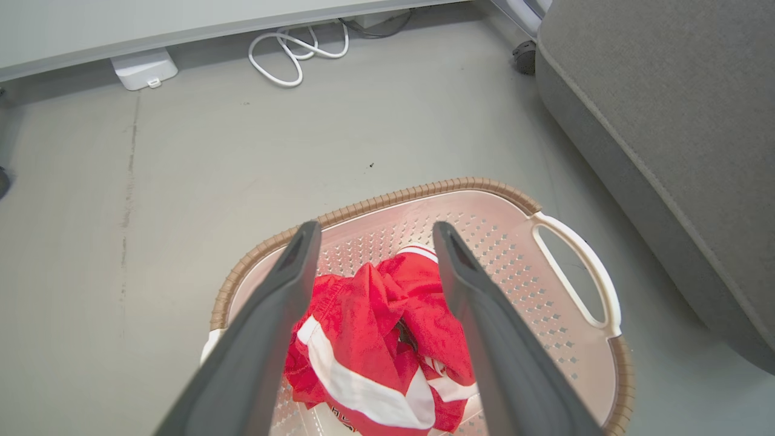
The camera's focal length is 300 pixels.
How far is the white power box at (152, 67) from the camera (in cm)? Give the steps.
Actual size ≈ 9.2 cm
Endpoints: (117, 75), (175, 63)
Apparent size = sqrt((175 - 117)^2 + (75 - 63)^2) = 59 px
Distance = focal length * actual size / apparent size = 300 * 9.2 / 59 = 46.8 cm
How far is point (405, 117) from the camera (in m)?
0.514
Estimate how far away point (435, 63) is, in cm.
58.7
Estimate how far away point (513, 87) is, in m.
0.573
